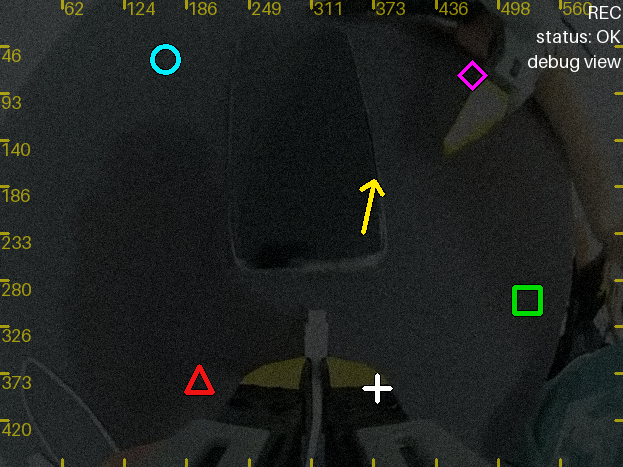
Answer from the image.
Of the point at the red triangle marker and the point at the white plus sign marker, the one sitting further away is the point at the red triangle marker.
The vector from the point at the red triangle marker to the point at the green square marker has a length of 0.235 meters.
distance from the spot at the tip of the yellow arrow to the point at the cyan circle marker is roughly 0.172 meters
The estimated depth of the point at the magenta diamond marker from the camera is 0.165 meters.
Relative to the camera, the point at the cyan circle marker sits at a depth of 0.132 meters.
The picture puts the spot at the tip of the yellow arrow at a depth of 0.134 meters.
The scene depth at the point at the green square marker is 0.145 meters.
